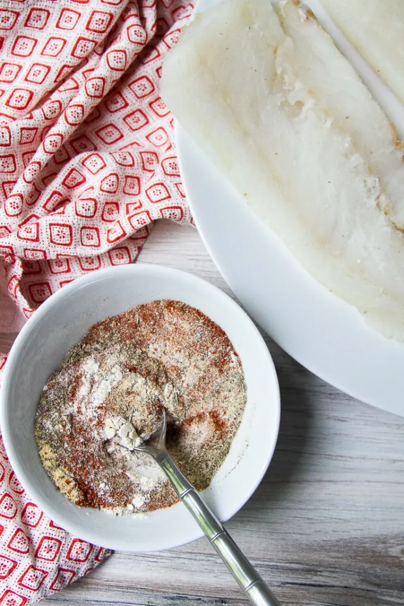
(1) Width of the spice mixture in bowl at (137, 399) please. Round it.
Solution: 0.11 m
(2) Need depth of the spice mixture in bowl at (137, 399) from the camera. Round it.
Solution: 0.36 m
